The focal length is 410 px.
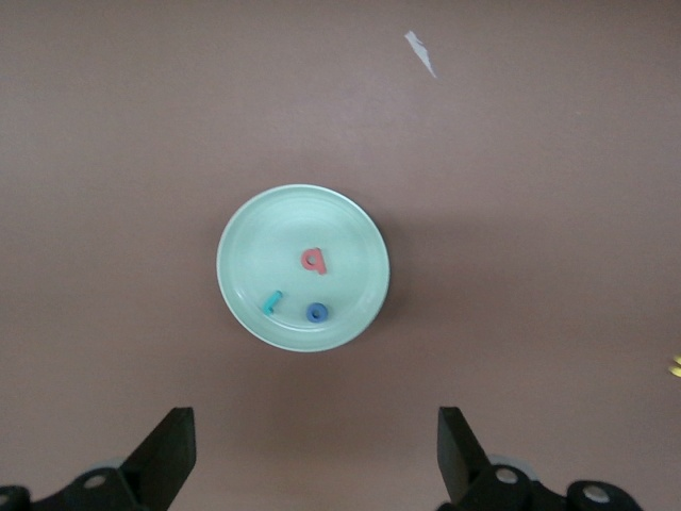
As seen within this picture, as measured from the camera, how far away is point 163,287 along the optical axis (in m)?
0.514

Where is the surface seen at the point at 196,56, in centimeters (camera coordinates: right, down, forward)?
(-16.2, -22.3, 45.0)

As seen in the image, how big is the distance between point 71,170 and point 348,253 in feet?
1.125

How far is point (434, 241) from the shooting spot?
19.09 inches

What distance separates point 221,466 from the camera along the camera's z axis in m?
0.569

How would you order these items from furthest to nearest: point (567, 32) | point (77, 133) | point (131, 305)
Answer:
1. point (131, 305)
2. point (77, 133)
3. point (567, 32)

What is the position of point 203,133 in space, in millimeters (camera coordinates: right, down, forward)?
(-160, -144, 469)

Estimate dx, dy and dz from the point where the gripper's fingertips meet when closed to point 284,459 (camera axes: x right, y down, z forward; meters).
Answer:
(-0.071, 0.210, 0.397)

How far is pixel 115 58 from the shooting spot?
454 mm

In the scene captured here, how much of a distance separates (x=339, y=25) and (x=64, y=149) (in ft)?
1.143

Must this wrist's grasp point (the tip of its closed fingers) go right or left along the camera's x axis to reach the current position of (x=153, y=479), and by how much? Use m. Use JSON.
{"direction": "left", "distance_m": 0.044}

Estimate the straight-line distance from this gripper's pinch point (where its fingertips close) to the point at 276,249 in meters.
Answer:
0.343

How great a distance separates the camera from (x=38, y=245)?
50.8 cm

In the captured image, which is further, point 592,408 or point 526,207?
point 592,408

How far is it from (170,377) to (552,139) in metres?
0.549

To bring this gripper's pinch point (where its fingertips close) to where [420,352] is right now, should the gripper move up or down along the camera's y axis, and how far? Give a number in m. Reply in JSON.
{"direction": "down", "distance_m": 0.054}

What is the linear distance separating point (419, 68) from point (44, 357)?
595 millimetres

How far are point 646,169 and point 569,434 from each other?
0.341 m

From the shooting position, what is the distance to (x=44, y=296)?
524mm

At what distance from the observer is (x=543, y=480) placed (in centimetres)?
55.1

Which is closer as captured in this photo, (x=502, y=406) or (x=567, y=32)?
(x=567, y=32)

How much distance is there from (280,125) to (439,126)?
17.8 cm

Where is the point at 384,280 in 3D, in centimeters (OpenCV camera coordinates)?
(4.7, 2.3, 47.6)

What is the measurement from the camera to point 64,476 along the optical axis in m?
0.585

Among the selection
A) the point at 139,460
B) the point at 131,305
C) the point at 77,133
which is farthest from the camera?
the point at 131,305

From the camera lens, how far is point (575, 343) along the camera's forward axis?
0.505 m

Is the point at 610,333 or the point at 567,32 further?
the point at 610,333
